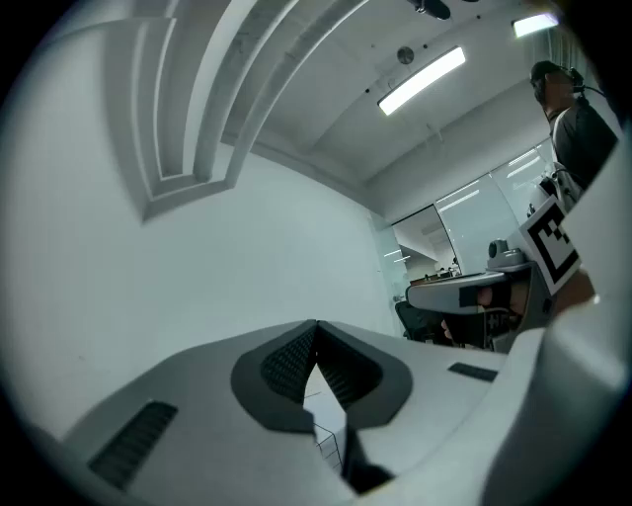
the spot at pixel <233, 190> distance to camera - 102 cm
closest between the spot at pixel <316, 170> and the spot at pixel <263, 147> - the spot at pixel <263, 147>
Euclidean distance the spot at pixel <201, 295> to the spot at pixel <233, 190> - 79 cm
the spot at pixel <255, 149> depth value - 148 cm
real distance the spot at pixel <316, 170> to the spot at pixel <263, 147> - 87 cm
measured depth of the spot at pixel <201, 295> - 68 cm
